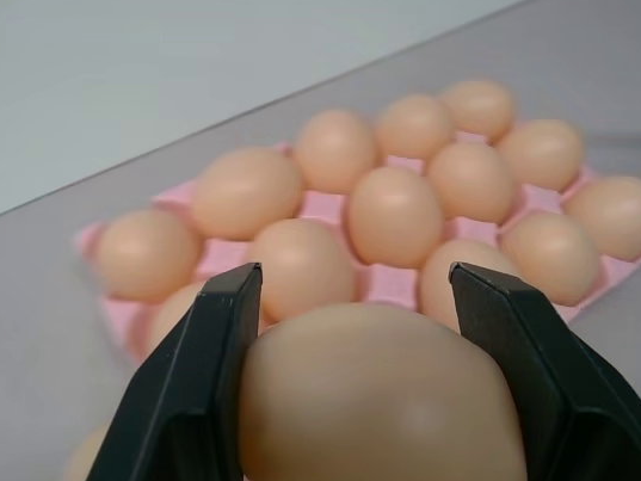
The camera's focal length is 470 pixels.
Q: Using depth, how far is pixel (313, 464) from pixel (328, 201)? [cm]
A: approx 14cm
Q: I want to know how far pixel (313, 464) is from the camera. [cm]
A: 7cm or so.
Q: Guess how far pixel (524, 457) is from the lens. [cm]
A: About 7cm from the camera.
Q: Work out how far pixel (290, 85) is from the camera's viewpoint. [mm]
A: 330mm or so.
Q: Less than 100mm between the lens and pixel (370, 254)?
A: No
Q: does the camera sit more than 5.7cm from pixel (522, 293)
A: Yes
